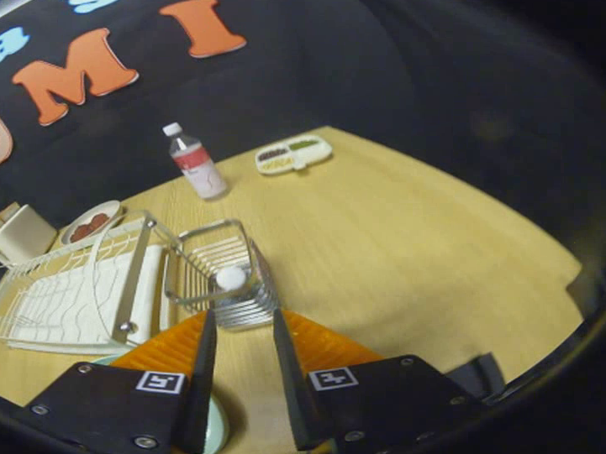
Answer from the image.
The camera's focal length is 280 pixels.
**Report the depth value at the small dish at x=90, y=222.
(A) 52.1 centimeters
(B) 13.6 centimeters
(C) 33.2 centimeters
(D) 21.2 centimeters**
(A) 52.1 centimeters

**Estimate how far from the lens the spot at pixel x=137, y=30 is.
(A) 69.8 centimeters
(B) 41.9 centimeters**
(B) 41.9 centimeters

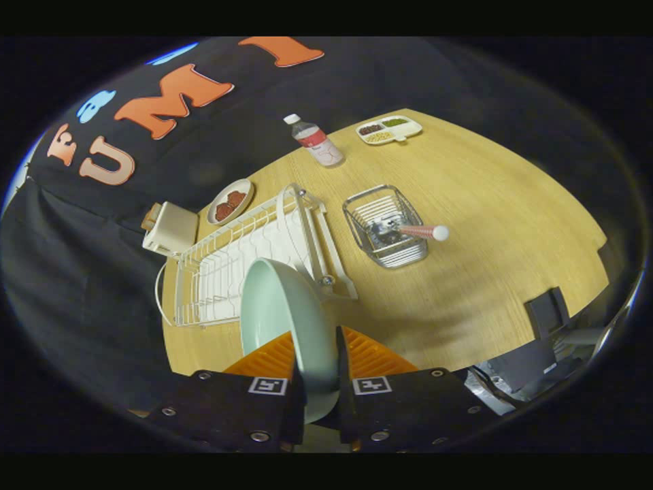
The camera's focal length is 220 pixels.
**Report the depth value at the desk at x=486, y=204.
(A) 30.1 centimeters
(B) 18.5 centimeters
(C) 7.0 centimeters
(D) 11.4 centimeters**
(A) 30.1 centimeters

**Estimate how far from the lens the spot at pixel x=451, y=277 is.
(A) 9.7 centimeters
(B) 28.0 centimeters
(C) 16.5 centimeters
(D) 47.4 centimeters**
(B) 28.0 centimeters

